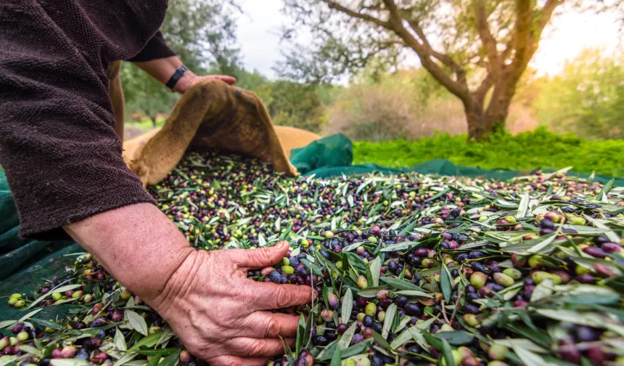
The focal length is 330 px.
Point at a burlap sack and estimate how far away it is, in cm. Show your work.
Pixel: (207, 130)
Edges: (125, 149), (270, 118)
Size in the image = √((270 − 125)² + (149 − 118)²) = 148 px
Actual size ≈ 42.0 cm
Distance from the camera = focal length × actual size ÷ size in the image = 330 × 42.0 ÷ 148 = 93.6 cm
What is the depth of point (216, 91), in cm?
87.7
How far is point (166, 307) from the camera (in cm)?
46.6
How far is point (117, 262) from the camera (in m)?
0.445
